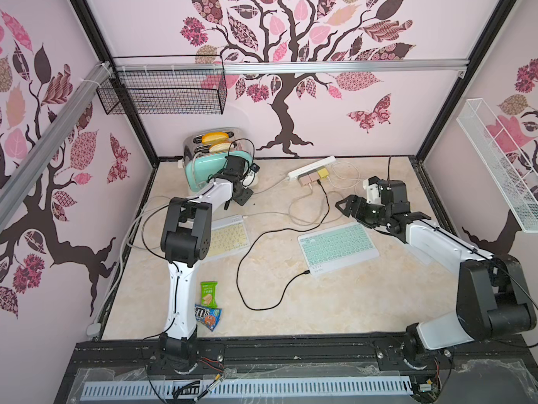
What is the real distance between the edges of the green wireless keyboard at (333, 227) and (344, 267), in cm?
14.5
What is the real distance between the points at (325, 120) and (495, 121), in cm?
55.1
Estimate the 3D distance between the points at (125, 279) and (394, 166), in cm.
111.9
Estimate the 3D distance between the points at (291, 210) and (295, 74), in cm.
48.8
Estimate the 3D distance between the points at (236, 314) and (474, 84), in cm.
108.8
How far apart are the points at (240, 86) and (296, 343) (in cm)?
85.8
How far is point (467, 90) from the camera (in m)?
0.986
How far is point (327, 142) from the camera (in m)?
1.235
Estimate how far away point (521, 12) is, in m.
0.783
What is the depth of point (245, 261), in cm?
93.2
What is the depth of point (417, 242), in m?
0.618
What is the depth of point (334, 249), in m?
0.955
